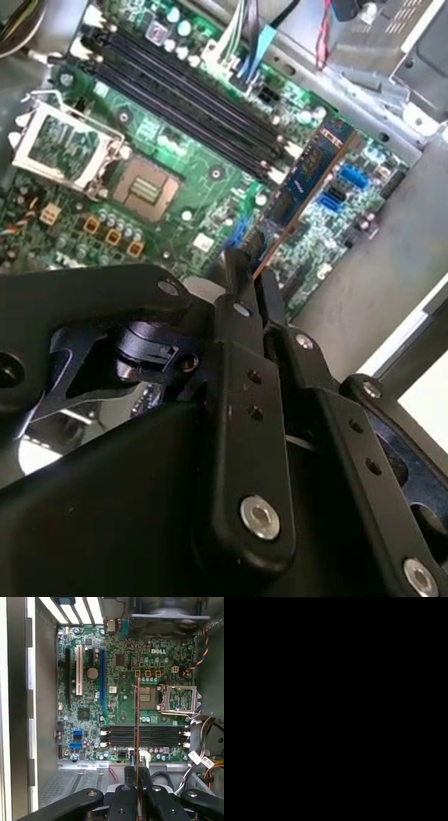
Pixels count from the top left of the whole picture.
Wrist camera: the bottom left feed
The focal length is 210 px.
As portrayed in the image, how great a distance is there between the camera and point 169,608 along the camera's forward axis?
8.92 inches

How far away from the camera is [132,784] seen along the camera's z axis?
0.431 feet

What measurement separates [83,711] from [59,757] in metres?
0.10

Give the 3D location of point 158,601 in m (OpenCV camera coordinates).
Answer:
(0.051, -0.119, 0.227)

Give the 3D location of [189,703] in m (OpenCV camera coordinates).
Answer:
(0.142, -0.010, 0.373)

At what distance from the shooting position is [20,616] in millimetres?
219

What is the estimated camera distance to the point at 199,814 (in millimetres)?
98

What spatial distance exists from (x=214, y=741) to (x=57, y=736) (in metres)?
0.30

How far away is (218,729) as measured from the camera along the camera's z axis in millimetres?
386

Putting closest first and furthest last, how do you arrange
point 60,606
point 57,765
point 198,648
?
point 60,606 < point 198,648 < point 57,765

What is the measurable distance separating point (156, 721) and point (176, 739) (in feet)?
0.16

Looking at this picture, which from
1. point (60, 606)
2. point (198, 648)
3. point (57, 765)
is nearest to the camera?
point (60, 606)

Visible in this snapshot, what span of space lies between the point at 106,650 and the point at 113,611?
0.263 ft

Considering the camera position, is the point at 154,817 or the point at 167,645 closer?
the point at 154,817

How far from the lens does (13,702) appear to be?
22.8 cm

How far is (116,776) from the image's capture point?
382 mm

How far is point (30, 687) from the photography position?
0.752ft

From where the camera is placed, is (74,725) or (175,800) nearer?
(175,800)

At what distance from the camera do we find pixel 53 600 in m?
0.27

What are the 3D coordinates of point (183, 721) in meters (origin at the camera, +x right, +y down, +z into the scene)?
(0.132, 0.023, 0.377)

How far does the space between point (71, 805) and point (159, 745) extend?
0.30 m

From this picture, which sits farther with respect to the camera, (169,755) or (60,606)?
(169,755)

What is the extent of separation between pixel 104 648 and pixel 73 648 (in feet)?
0.18
